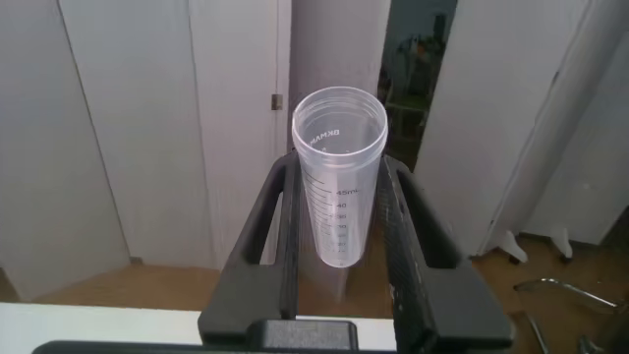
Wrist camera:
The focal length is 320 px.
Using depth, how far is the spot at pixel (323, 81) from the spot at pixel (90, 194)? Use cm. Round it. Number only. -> 103
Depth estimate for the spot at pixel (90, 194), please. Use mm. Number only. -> 1262
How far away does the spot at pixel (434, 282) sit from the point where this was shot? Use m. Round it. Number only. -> 0.08
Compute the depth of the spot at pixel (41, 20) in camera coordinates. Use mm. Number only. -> 958
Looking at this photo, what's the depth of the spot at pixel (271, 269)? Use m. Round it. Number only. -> 0.08
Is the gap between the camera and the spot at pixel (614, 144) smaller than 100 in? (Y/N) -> Y
